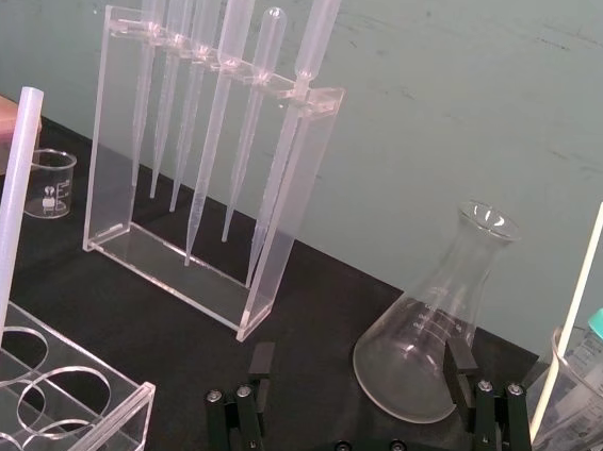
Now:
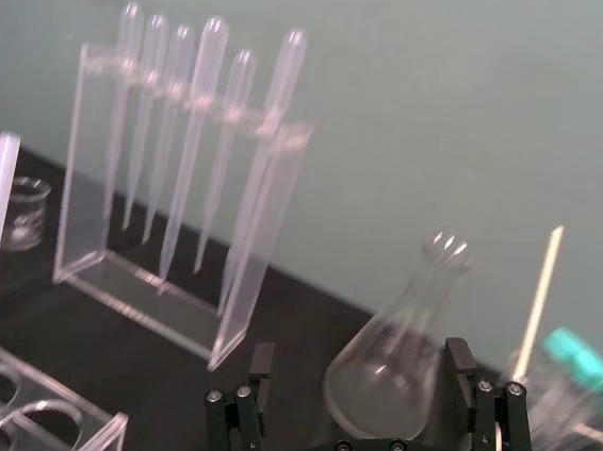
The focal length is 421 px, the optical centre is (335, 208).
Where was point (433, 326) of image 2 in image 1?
[468, 302]
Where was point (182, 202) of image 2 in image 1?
[209, 170]
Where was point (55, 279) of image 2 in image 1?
[84, 248]
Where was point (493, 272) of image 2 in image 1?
[524, 253]
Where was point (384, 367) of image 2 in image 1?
[413, 346]
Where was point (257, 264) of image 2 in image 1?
[285, 235]
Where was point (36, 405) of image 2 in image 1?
[65, 371]
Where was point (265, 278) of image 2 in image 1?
[292, 251]
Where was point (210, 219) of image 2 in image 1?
[238, 187]
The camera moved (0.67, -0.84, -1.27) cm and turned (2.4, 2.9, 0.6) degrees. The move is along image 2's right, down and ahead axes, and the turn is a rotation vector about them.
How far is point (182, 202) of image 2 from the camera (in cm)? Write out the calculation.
Match in image 1: (209, 170)
Lens distortion: small
Without the rotation = (209, 170) rotated by (-2.4, -2.9, -0.6) degrees = (185, 189)
Disparity in y = 189 - 202 = -13 px
Pixels from centre = 189 - 208 = -19 px
Depth = (focal length · move down - pixels from centre · move ahead) / disparity = (421 · (-0.84) - (-19) · (-1.27)) / (-13) = (-353.64 - 24.13) / (-13) = -377.77 / (-13) = 29.1 cm
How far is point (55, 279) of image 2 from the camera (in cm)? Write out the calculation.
Match in image 1: (84, 248)
Lens distortion: small
Without the rotation = (84, 248) rotated by (-2.4, -2.9, -0.6) degrees = (53, 270)
Disparity in y = 270 - 279 = -9 px, too small to triangulate
Depth ≈ 33.8 cm
